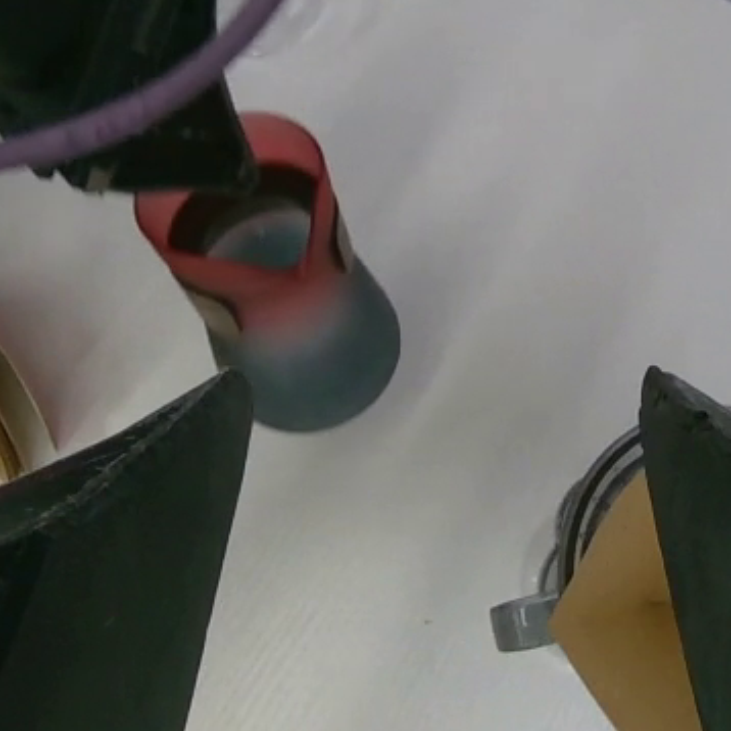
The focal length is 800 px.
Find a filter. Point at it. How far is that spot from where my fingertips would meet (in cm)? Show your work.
Where the fingertips would meet: at (445, 389), depth ≈ 14.9 cm
Filter: at (295, 313), depth ≈ 31.5 cm
Forward = object depth - fingertip depth = 31.5 - 14.9 = 16.6 cm
Right of the fingertips ≈ -6.3 cm
Down from the fingertips ≈ -0.7 cm
Straight-line distance = √(forward² + right² + down²) = √(16.6² + (-6.3)² + (-0.7)²) = 17.8 cm
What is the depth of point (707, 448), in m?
0.110
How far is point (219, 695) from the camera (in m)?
0.402
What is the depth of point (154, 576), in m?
0.100
